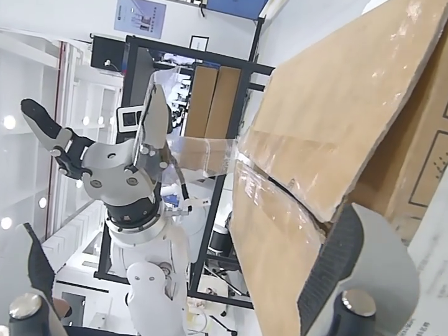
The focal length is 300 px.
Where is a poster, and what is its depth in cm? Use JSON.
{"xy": [138, 16], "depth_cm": 338.6}
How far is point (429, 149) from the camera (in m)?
0.131
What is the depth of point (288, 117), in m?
0.254
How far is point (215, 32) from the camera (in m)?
3.367
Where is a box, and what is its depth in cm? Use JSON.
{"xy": [365, 118], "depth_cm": 15.0}
